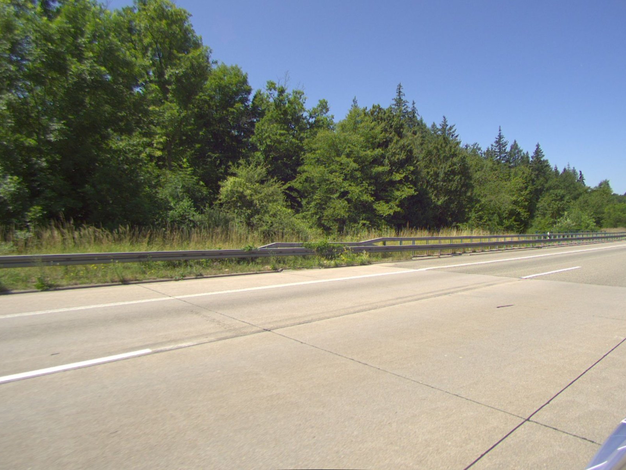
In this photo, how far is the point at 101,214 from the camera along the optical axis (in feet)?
54.3

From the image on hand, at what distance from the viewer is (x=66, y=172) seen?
17.0 metres

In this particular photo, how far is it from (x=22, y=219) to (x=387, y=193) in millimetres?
21327

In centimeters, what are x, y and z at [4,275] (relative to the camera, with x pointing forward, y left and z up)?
(1053, 816, -103)

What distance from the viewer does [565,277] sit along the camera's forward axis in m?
12.3

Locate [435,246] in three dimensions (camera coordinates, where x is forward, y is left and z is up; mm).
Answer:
(22503, -7164, -667)

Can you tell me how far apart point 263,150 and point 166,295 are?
27.7 m

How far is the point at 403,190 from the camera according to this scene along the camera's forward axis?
28676mm

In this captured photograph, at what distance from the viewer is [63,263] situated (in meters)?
11.1

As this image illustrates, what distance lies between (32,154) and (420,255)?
63.8ft

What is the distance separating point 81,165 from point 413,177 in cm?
2111

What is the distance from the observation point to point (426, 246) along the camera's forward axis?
21881 mm

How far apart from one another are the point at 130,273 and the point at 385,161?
21382 millimetres

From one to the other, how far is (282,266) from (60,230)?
28.2 ft

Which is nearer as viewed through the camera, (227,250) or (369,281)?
(369,281)

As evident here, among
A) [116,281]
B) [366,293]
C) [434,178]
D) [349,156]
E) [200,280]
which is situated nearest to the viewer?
[366,293]

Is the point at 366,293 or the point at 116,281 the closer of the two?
the point at 366,293

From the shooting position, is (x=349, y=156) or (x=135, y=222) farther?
(x=349, y=156)

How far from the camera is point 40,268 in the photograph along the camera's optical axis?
1013cm

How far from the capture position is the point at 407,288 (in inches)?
409

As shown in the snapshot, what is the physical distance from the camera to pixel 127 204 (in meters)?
16.2

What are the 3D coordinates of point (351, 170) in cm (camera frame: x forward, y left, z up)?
(2739, -275, 442)

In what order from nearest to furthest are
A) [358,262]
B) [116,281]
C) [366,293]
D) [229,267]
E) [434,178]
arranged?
[366,293]
[116,281]
[229,267]
[358,262]
[434,178]
